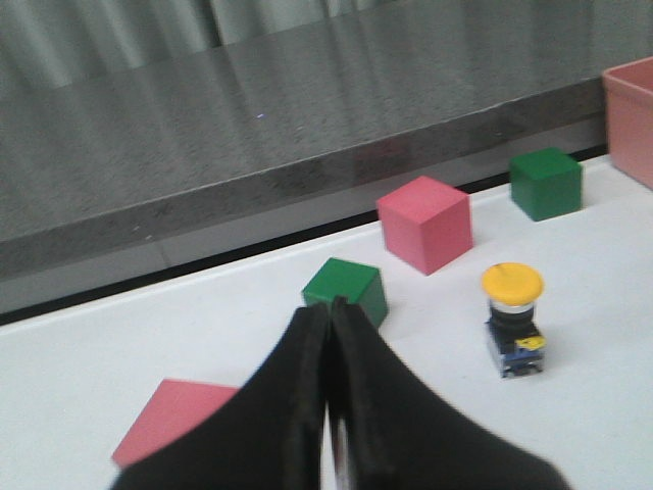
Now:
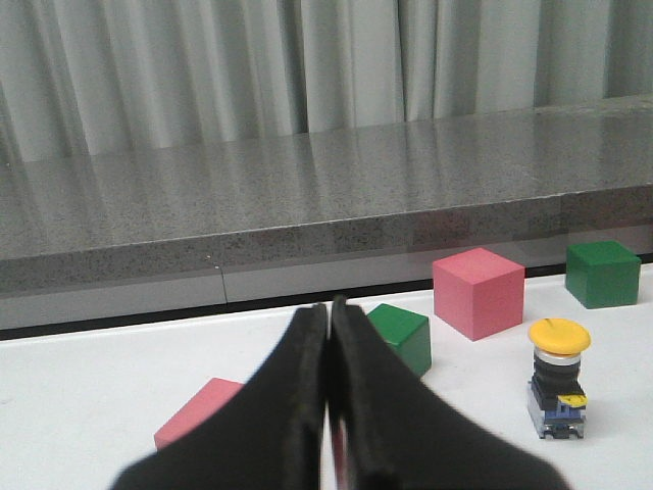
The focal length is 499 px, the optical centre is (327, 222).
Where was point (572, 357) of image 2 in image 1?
[527, 304]
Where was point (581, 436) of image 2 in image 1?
[540, 370]
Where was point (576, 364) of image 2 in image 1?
[531, 310]
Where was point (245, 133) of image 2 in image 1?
[152, 55]
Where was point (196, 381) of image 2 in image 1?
[150, 368]
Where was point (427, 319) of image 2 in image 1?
[378, 269]
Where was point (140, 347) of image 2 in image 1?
[82, 337]
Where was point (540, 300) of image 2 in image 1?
[488, 218]
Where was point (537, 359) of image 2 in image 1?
[492, 309]
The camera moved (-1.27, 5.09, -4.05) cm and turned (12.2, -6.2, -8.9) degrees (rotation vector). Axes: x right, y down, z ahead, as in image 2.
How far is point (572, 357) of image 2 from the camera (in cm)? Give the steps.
In image 1: (527, 304)
Lens distortion: small
Corrected for the turn = (527, 304) rotated by (-12.2, 6.2, 8.9) degrees = (583, 466)
Parallax in y = 466 − 357 = 109 px
Pixels from centre = 466 − 222 = 244 px
Depth = (focal length × move down − pixels from centre × move ahead) / parallax = (499 × 5.09 − 244 × (-4.05)) / 109 = (2539.91 − (-988.2)) / 109 = 3528.11 / 109 = 32.4 cm
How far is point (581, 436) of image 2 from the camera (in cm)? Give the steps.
In image 1: (540, 370)
Lens distortion: small
Corrected for the turn = (540, 370) rotated by (-12.2, 6.2, 8.9) degrees = (595, 550)
Parallax in y = 550 − 436 = 114 px
Pixels from centre = 550 − 222 = 328 px
Depth = (focal length × move down − pixels from centre × move ahead) / parallax = (499 × 5.09 − 328 × (-4.05)) / 114 = (2539.91 − (-1328.4)) / 114 = 3868.31 / 114 = 33.9 cm
